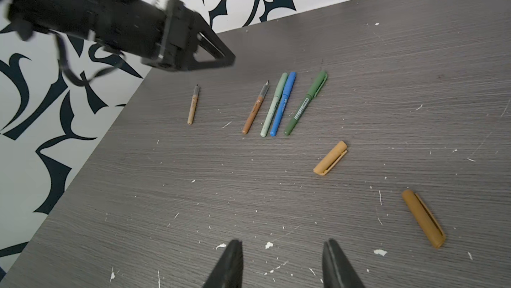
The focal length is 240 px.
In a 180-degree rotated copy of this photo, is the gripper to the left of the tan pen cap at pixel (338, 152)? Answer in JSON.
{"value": "no"}
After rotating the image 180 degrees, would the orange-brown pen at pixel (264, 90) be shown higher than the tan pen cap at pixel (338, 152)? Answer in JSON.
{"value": "no"}
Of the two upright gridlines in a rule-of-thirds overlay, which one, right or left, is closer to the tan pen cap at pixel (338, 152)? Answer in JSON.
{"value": "right"}
